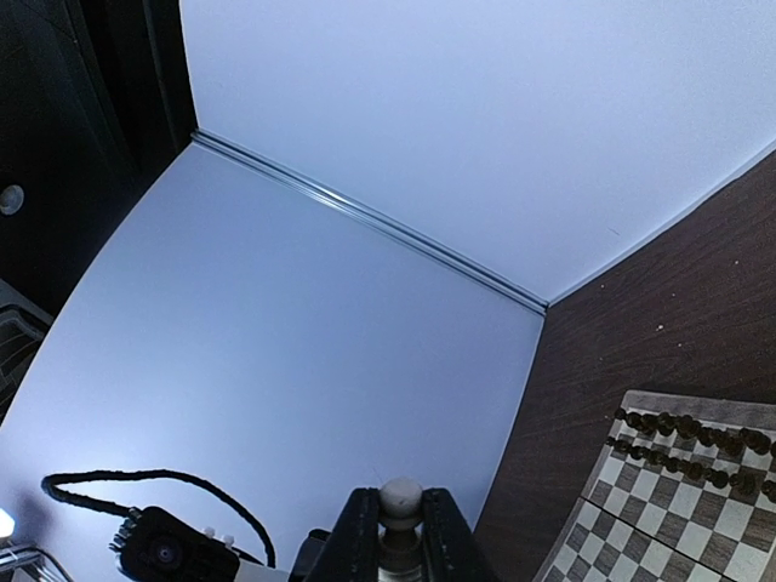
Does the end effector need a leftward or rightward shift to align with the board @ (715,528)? Right.
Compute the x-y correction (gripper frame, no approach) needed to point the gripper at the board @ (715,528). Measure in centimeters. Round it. You'd move 26 centimeters right and 18 centimeters down.
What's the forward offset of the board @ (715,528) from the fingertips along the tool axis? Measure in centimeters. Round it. 6 centimeters from the fingertips.
